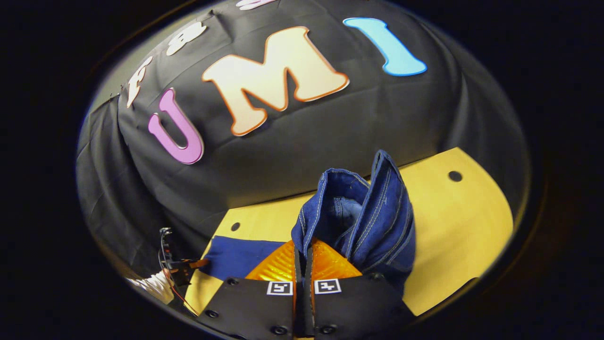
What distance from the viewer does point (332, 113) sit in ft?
1.161

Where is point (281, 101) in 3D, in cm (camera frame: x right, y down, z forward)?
(-5.5, -21.1, 34.7)

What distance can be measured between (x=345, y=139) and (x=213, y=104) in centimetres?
41.4

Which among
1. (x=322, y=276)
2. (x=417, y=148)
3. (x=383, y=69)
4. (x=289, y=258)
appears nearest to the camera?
(x=322, y=276)

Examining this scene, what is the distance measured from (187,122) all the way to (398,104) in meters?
0.661

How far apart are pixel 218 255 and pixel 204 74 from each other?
2.285 ft

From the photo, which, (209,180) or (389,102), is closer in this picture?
(389,102)

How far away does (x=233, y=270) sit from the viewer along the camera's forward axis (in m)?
0.333

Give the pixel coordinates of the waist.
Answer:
[363,212]

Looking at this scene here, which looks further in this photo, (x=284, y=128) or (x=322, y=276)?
(x=284, y=128)

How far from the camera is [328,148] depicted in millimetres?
414

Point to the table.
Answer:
(462, 222)

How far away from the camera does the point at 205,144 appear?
1.416ft

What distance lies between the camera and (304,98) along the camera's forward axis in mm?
338

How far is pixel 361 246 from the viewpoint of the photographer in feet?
0.349

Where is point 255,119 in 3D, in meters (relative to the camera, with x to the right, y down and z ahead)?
(-0.132, -0.170, 0.381)

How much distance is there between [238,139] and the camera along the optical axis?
1.384 feet

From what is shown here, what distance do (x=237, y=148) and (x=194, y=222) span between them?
69.5cm

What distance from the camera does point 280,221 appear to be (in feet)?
1.585

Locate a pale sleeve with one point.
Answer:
[151,283]
